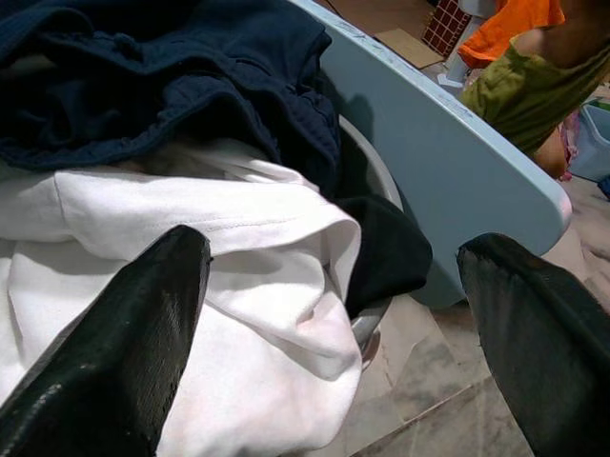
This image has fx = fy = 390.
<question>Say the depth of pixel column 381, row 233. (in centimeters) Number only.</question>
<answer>24.7</answer>
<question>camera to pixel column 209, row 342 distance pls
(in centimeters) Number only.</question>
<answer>17.9</answer>
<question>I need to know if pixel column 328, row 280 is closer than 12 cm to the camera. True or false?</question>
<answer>false</answer>
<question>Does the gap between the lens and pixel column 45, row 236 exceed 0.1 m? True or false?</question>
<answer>true</answer>
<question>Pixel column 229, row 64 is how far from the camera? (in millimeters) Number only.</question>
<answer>224</answer>
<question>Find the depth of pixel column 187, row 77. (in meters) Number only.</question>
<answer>0.201</answer>
